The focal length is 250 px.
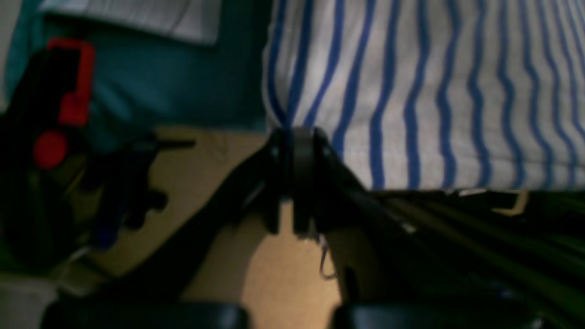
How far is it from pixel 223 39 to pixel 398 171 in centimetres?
15.1

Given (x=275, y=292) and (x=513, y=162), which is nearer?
(x=513, y=162)

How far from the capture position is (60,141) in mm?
147

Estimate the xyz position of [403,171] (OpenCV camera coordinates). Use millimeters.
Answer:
(73, 3, 171)

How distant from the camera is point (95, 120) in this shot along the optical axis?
17.3 cm

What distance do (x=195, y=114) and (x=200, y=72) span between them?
0.03 m

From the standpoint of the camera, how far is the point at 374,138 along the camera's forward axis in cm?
16.7

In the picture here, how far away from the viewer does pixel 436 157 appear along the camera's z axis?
0.571 feet

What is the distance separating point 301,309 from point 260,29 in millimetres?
1086

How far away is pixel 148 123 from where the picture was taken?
178 millimetres

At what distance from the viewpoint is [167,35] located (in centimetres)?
17.0

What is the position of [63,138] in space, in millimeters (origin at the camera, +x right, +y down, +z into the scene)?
(-142, -17, 149)

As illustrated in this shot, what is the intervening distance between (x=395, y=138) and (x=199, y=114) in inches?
5.40

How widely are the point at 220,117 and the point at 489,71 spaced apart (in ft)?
0.64

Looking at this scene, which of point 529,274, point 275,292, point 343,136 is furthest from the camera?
point 275,292

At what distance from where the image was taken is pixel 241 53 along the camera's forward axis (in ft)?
0.57

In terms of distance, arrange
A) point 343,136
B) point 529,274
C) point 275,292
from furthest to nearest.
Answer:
point 275,292
point 529,274
point 343,136

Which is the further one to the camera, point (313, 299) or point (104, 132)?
point (313, 299)

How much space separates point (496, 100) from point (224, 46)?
0.646 ft

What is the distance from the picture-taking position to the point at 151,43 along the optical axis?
17.0cm

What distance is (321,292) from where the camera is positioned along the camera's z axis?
1.01 metres

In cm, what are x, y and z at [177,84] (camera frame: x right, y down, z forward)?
(-8.4, -5.8, 17.3)

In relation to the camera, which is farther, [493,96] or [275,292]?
[275,292]
